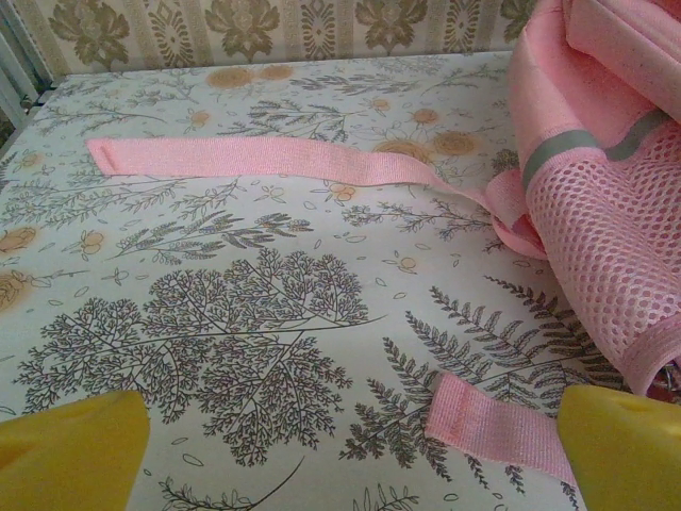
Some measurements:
Prompt: How far are the pincers' tips from the long pink strap at (265, 158)? I need it in mm.
Response: Distance from the fingertips to the long pink strap at (265, 158): 196 millimeters.

